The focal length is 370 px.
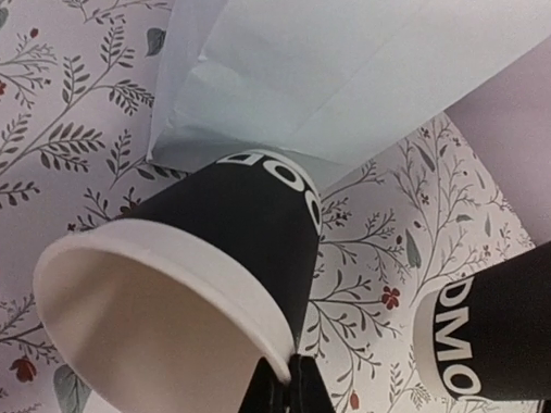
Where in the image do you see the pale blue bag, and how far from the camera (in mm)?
(375, 37), 119 mm

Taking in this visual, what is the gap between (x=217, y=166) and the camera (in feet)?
0.47

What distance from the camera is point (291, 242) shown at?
12.0 centimetres

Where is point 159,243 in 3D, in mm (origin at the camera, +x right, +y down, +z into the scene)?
(-27, 9, 84)

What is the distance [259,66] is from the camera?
0.13m

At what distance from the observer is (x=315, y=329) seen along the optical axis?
213 mm

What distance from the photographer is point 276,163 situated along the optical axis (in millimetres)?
158

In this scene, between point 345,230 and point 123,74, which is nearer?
point 123,74

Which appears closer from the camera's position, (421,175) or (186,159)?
(186,159)

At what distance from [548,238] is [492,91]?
245 mm

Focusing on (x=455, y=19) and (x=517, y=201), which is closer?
(x=455, y=19)

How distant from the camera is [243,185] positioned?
0.425 ft

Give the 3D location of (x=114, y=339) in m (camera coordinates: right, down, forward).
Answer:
(-0.059, 0.049, 0.122)

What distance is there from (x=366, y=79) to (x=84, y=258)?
0.402 feet

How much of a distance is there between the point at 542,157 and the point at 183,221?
487mm

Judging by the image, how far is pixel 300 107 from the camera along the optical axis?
6.09 inches

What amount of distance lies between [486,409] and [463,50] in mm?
299

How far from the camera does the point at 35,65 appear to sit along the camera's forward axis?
183mm
